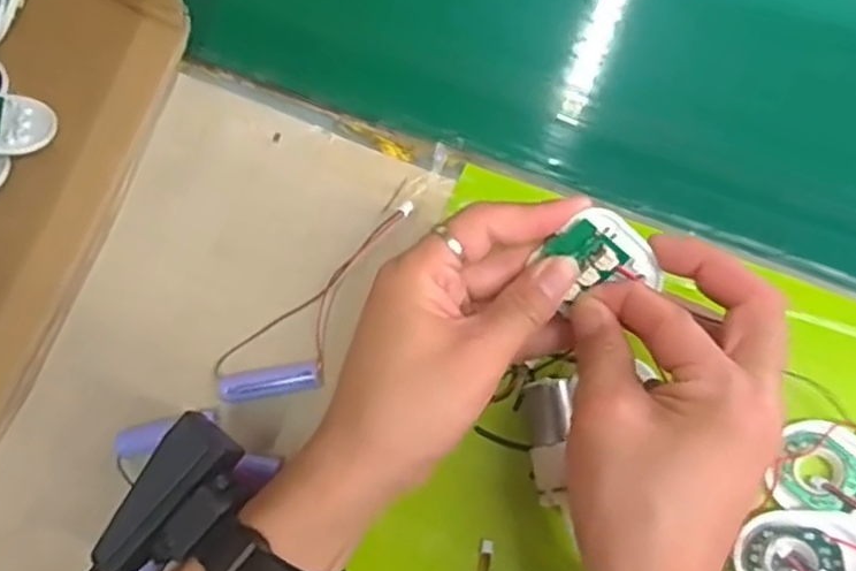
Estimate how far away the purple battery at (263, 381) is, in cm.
38.8
